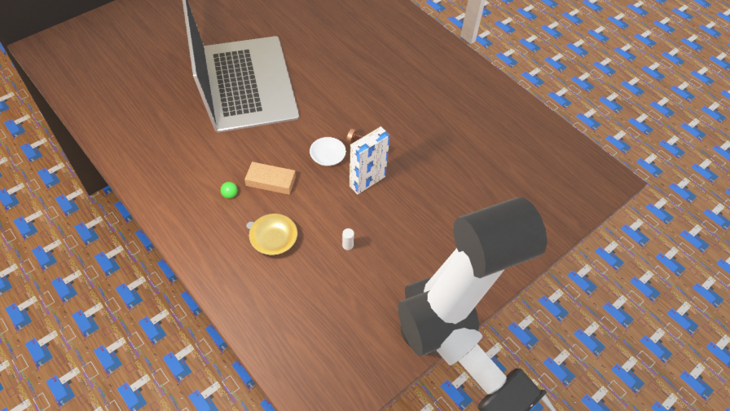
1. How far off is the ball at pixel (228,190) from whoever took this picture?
Approximately 1.58 m.
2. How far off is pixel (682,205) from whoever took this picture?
Approximately 2.66 m.
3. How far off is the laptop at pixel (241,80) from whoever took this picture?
Approximately 1.84 m.
